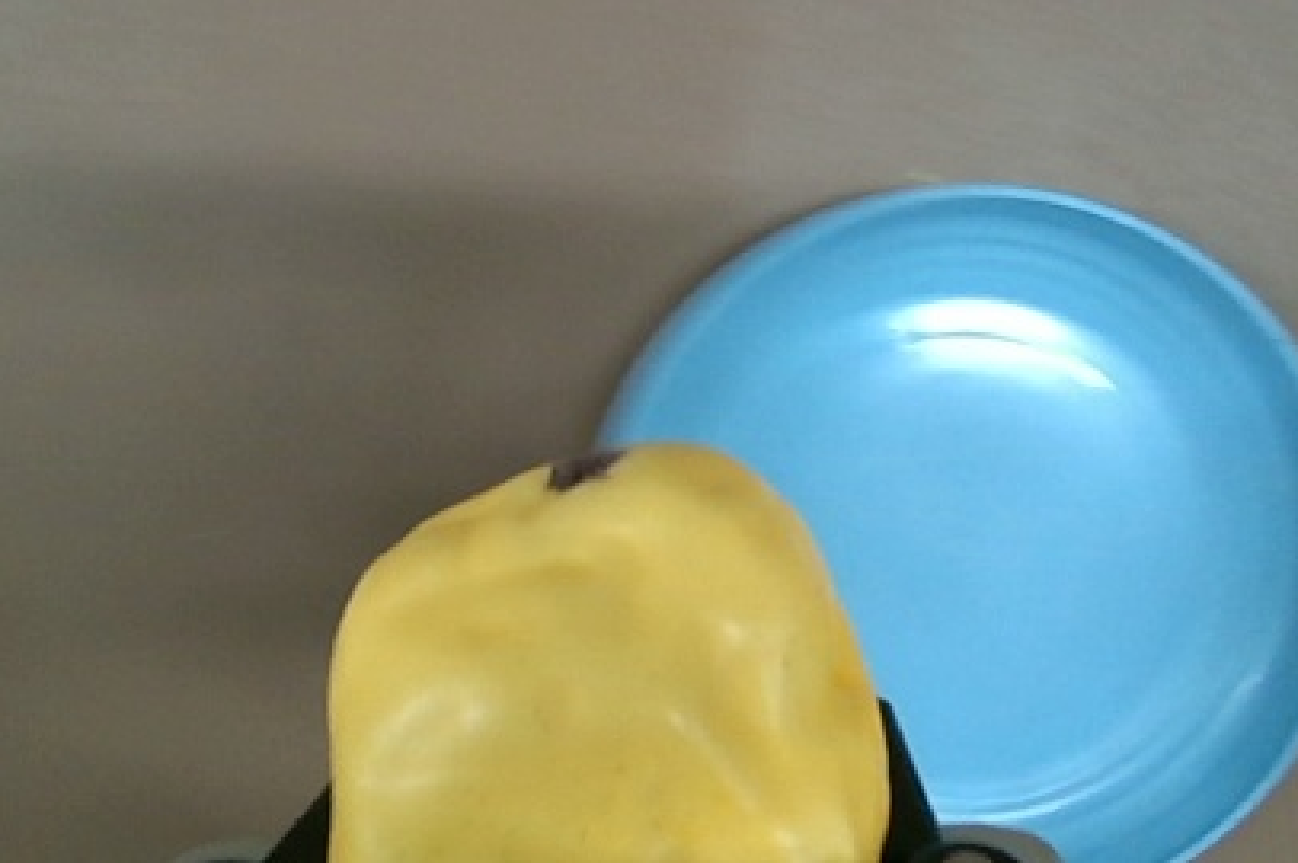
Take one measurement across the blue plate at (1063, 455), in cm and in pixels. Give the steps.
Real size ≈ 19.1 cm
Edges: (801, 221), (1285, 769)
Size in pixels = √((1285 − 801)² + (769 − 221)²) = 731 px
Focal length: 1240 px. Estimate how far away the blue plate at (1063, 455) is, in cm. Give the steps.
Distance from the camera = focal length × real size ÷ size in pixels = 1240 × 19.1 ÷ 731 = 32.4 cm
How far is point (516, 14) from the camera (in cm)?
33.5
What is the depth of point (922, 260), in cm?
32.4
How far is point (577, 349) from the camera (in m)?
0.343
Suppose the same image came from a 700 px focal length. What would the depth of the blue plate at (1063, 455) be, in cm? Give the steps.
Distance from the camera = focal length × real size ÷ size in pixels = 700 × 19.1 ÷ 731 = 18.3 cm
